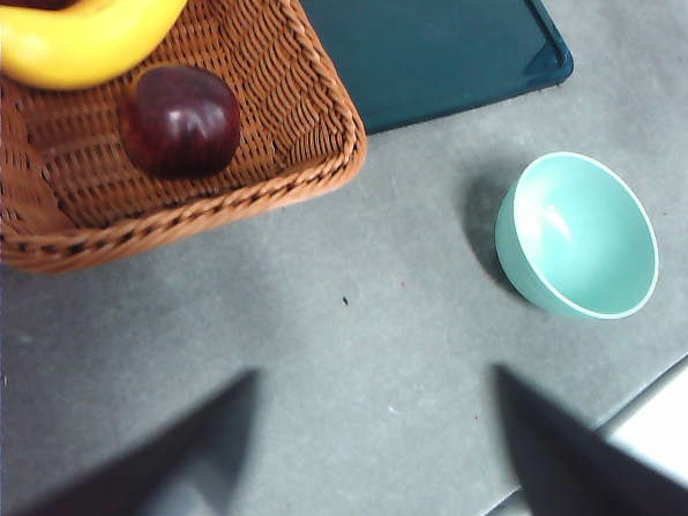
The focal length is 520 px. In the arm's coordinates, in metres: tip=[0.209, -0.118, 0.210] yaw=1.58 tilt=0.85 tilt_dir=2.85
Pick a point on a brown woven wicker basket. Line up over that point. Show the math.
Brown woven wicker basket: at (278, 191)
Spot straight below the gripper: (267, 451)
Gap right in the image: about -0.015 m, after correcting for the viewing angle (in raw pixels, the point is right of the landing spot)
Gap up in the image: about 0.120 m
Image right, in the arm's axes = (cos(yaw), sin(yaw)) = (cos(1.58), sin(1.58)) = (-0.009, 1.000)
Image up, in the arm's axes = (-sin(yaw), cos(yaw)) = (-1.000, -0.009)
Move = gap right * image right + gap up * image up = -0.015 * (-0.009, 1.000) + 0.120 * (-1.000, -0.009) = (-0.120, -0.016) m
New position = tip + move = (0.209, -0.118) + (-0.120, -0.016) = (0.089, -0.134) m
Distance to move = sqrt((-0.120)^2 + (-0.016)^2) = 0.121 m
Lined up before moving (within 0.02 m)? 0.121 >= 0.02, so no
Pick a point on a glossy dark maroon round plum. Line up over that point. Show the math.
Glossy dark maroon round plum: at (180, 120)
Spot straight below the gripper: (267, 451)
Gap right in the image: about -0.067 m
Gap up in the image: about 0.148 m
Image right, in the arm's axes = (cos(yaw), sin(yaw)) = (cos(1.58), sin(1.58)) = (-0.009, 1.000)
Image up, in the arm's axes = (-sin(yaw), cos(yaw)) = (-1.000, -0.009)
Move = gap right * image right + gap up * image up = -0.067 * (-0.009, 1.000) + 0.148 * (-1.000, -0.009) = (-0.147, -0.068) m
New position = tip + move = (0.209, -0.118) + (-0.147, -0.068) = (0.062, -0.186) m
Distance to move = sqrt((-0.147)^2 + (-0.068)^2) = 0.162 m
Lined up before moving (within 0.02 m)? 0.162 >= 0.02, so no
